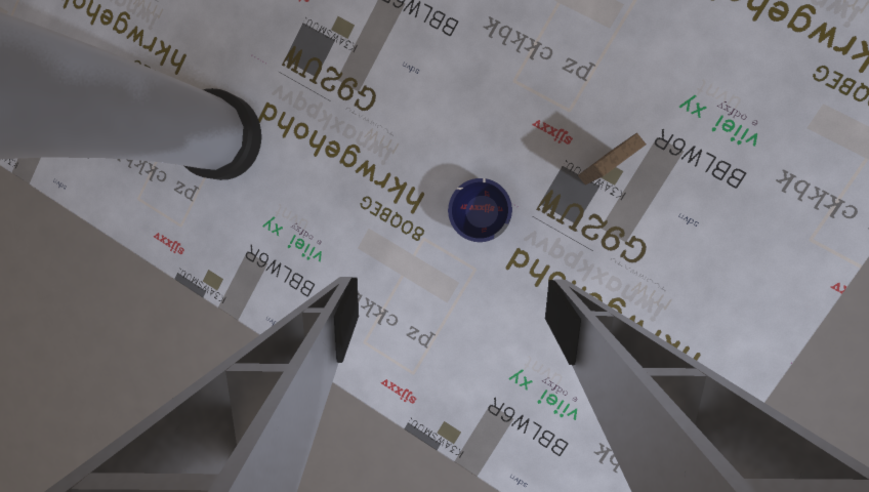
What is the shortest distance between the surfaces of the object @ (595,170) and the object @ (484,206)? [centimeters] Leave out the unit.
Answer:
6.6
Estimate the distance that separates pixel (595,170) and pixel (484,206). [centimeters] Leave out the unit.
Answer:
11.2
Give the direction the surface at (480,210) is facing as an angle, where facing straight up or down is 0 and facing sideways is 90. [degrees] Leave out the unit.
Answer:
0
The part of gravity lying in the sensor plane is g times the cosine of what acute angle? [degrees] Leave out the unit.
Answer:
81
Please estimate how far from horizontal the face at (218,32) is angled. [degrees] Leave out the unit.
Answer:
0
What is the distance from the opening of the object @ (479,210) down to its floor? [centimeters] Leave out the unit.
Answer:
4.0
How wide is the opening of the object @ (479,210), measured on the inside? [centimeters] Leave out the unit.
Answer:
4.9
